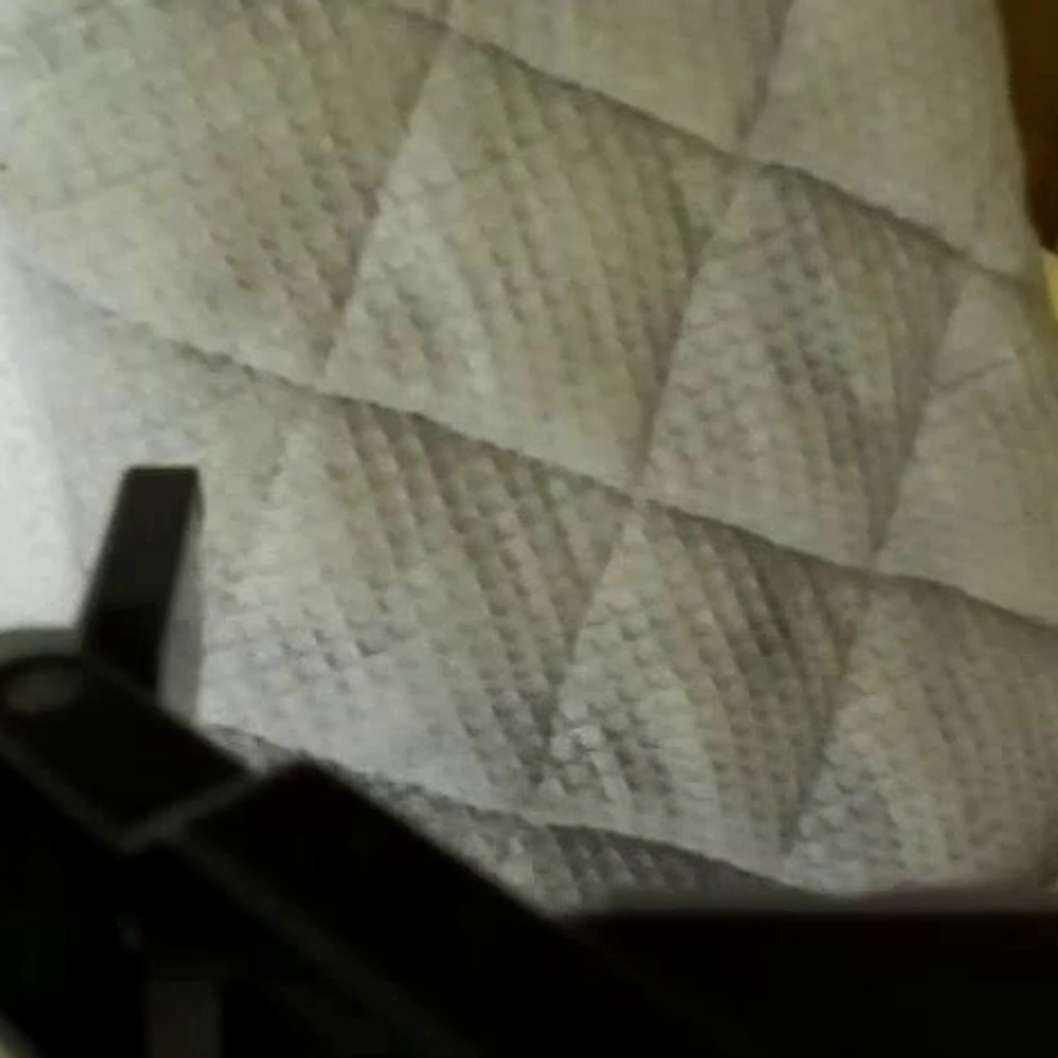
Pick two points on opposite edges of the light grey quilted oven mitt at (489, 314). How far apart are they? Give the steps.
Real size ~ 14.7 cm
Edge pixels: (41, 422), (1022, 188)
Apparent size = sqrt((1022 - 41)**2 + (422 - 188)**2) = 1009 px
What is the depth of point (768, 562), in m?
0.235
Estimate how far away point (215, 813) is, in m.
0.094
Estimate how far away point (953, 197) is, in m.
0.238
